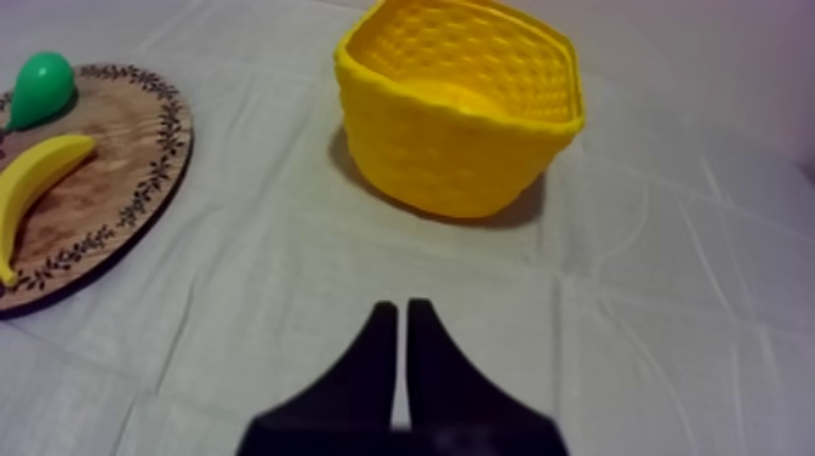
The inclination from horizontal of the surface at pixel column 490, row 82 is 76°.
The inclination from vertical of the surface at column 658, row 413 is 90°.
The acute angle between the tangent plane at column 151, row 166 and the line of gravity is 83°.
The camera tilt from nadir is 42°.
